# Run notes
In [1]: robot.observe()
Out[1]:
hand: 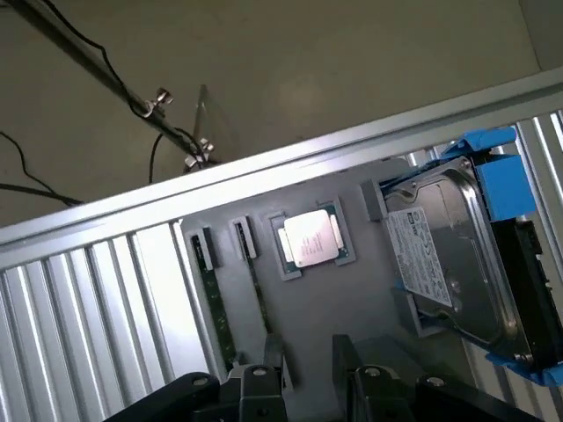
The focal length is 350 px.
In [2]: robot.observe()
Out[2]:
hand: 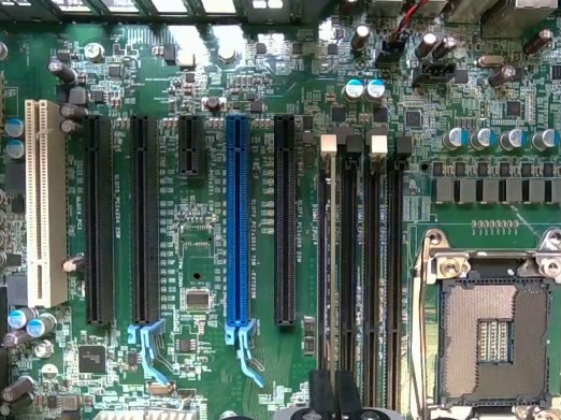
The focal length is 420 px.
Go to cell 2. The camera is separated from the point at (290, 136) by 18.4 centimeters.
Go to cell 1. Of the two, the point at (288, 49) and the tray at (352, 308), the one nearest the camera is the tray at (352, 308).
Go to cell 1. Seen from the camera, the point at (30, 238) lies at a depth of 31.1 centimeters.
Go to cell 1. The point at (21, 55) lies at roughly 122.2 centimeters from the camera.
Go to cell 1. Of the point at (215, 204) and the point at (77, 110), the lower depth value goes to the point at (215, 204).
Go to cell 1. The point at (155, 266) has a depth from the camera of 30.5 centimeters.
